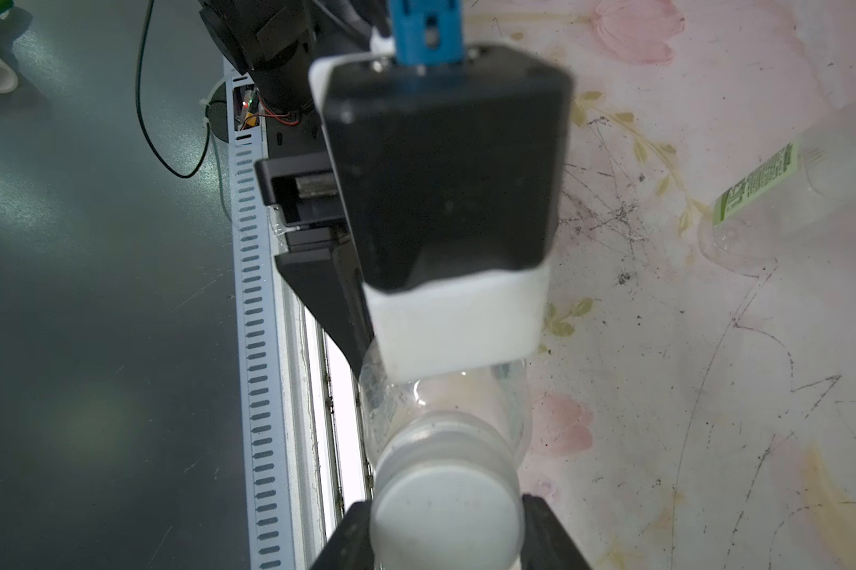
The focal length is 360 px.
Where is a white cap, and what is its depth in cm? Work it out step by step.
Position in the image: (446, 514)
Endpoints: (373, 504), (521, 504)
Span in pixels = 521 - 373 = 148 px
Real span ~ 3.5 cm
Depth = focal length * real span / span in pixels = 360 * 3.5 / 148 = 8.5 cm
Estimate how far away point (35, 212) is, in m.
0.405
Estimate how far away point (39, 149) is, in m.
0.422
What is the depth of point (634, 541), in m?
0.319
